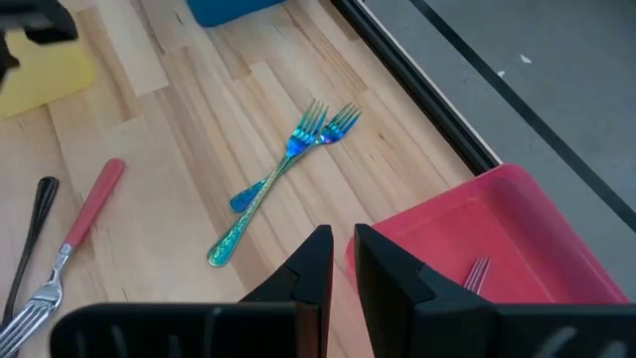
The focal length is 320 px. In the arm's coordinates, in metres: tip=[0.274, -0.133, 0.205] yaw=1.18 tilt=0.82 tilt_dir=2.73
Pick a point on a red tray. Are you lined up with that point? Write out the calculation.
Red tray: pixel (495, 219)
Going straight down, the gripper lands at: (319, 302)
Error right in the picture ≈ 0.185 m
Error up in the picture ≈ 0.083 m
Picture right, in the arm's axes = (cos(yaw), sin(yaw)) = (cos(1.18), sin(1.18)) = (0.381, 0.925)
Picture up, in the arm's axes = (-sin(yaw), cos(yaw)) = (-0.925, 0.381)
Move = error right · picture right + error up · picture up = 0.185 · (0.381, 0.925) + 0.083 · (-0.925, 0.381) = (-0.006, 0.203) m
Target = tip + move = (0.274, -0.133) + (-0.006, 0.203) = (0.268, 0.070) m
Distance to move = √((-0.006)² + 0.203²) = 0.203 m
Lined up (within 0.02 m)? 0.203 ≥ 0.02, so no
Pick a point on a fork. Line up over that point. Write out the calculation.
Fork: pixel (301, 139)
Going straight down, the gripper lands at: (319, 302)
Error right in the picture ≈ -0.022 m
Error up in the picture ≈ 0.171 m
Picture right, in the arm's axes = (cos(yaw), sin(yaw)) = (cos(1.18), sin(1.18)) = (0.381, 0.925)
Picture up, in the arm's axes = (-sin(yaw), cos(yaw)) = (-0.925, 0.381)
Move = error right · picture right + error up · picture up = -0.022 · (0.381, 0.925) + 0.171 · (-0.925, 0.381) = (-0.167, 0.045) m
Target = tip + move = (0.274, -0.133) + (-0.167, 0.045) = (0.107, -0.088) m
Distance to move = √((-0.167)² + 0.045²) = 0.173 m
Lined up to begin with (within 0.02 m)? 0.173 ≥ 0.02, so no
